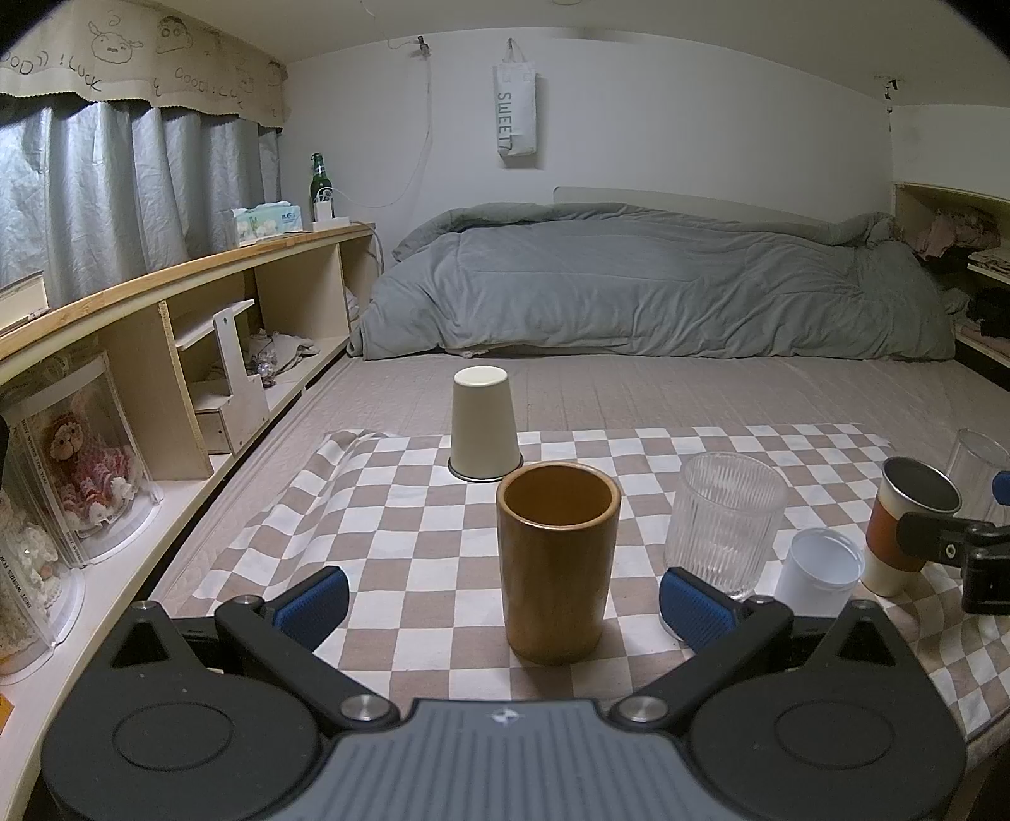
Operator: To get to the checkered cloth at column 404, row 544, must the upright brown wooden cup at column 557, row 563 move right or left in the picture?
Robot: Left
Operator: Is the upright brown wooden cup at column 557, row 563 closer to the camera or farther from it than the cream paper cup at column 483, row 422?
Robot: Closer
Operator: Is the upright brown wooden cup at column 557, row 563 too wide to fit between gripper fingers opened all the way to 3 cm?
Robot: Yes
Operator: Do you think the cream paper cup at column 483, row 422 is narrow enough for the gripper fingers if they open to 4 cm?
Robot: No
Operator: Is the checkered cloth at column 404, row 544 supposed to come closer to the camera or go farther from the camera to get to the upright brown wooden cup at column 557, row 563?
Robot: Closer
